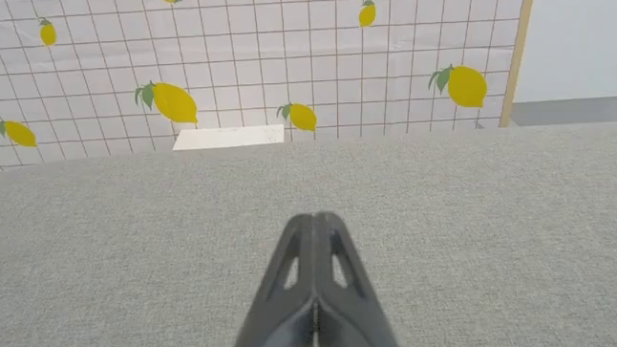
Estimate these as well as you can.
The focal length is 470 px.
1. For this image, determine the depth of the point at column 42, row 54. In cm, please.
Close to 89.7 centimetres.
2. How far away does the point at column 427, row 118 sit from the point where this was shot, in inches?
Maybe 39.7 inches.
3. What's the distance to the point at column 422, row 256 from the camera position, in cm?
Maybe 29.8 centimetres.
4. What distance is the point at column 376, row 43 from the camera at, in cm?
Roughly 92.0 centimetres from the viewpoint.
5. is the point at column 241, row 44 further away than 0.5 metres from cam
Yes
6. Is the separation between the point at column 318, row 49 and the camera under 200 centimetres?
Yes
